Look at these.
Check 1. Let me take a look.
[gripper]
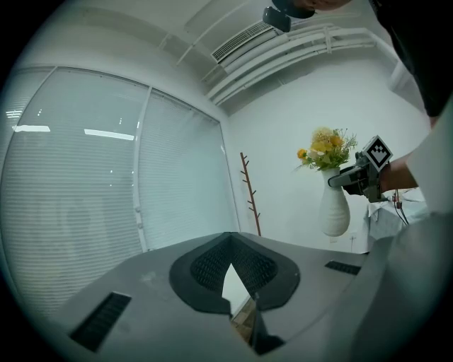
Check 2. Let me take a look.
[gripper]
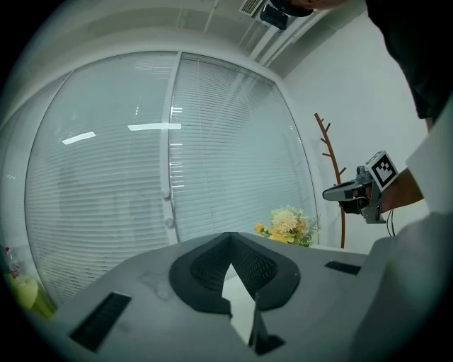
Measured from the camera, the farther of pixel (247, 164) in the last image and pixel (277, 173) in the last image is pixel (277, 173) in the last image.
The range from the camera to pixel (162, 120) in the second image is 373 mm.
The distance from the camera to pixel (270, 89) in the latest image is 775 mm.
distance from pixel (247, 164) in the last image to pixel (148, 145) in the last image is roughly 436 mm
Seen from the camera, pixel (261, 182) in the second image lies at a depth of 532 mm.
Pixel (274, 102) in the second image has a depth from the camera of 741 mm.
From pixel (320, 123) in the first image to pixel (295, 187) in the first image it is 847 mm.
